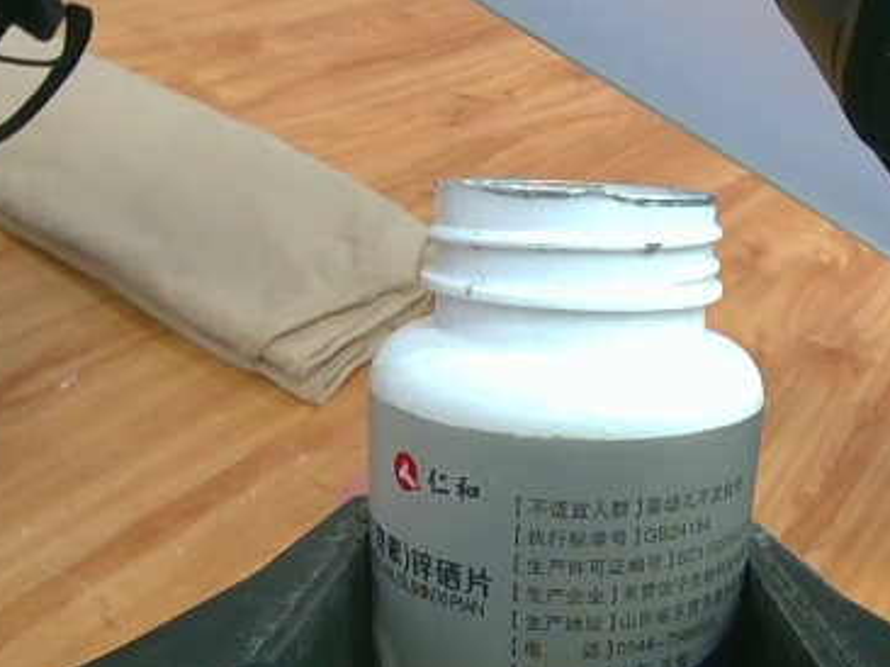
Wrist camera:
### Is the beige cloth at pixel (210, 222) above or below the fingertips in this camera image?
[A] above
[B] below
A

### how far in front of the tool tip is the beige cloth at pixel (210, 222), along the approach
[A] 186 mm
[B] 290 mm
B

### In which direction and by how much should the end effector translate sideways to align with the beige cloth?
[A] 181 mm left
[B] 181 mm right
A

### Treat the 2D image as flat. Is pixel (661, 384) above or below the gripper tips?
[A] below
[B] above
B

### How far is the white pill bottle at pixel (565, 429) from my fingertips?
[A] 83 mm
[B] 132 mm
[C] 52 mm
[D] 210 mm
C

